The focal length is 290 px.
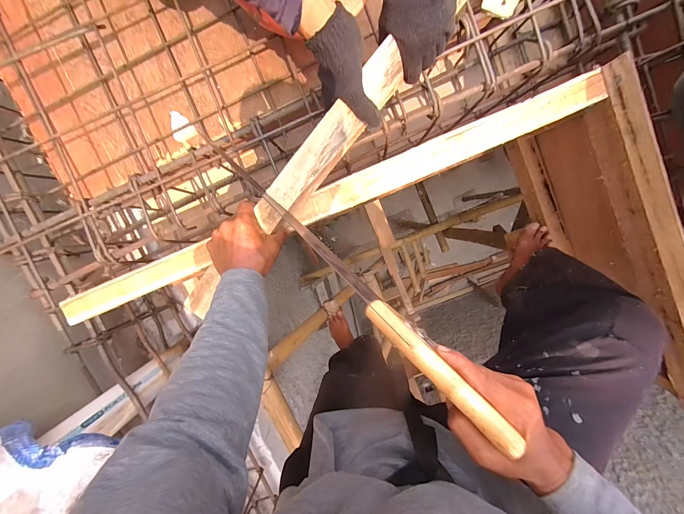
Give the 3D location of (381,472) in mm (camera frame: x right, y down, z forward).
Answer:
(47, 252, 337)

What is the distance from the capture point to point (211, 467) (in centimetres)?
22.3

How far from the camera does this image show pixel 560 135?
62.6cm

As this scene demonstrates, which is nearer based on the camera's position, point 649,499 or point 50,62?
point 50,62

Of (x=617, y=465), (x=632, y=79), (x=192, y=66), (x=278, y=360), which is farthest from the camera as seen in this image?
(x=617, y=465)

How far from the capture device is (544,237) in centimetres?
73.7

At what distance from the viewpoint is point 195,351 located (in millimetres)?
307

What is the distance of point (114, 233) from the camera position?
77.3 centimetres

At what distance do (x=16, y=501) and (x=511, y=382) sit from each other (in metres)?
0.626

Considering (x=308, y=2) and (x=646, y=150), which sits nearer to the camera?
(x=308, y=2)

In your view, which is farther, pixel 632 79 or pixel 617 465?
pixel 617 465

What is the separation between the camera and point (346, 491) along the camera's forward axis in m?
0.246

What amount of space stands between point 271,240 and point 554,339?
0.421 meters

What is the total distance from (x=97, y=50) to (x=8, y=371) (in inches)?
25.71

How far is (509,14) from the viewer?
46.4 cm

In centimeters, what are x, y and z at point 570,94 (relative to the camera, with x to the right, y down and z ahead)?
(35.4, -25.1, 44.6)

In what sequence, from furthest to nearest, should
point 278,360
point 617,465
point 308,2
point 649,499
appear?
point 617,465 → point 649,499 → point 278,360 → point 308,2

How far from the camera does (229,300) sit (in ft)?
1.161

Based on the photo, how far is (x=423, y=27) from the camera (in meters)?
0.369

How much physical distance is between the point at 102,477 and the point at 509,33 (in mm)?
1001

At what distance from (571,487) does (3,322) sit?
922 mm

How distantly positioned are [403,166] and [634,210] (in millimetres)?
395

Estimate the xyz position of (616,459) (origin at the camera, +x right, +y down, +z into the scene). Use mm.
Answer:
(1374, 1014, 1440)
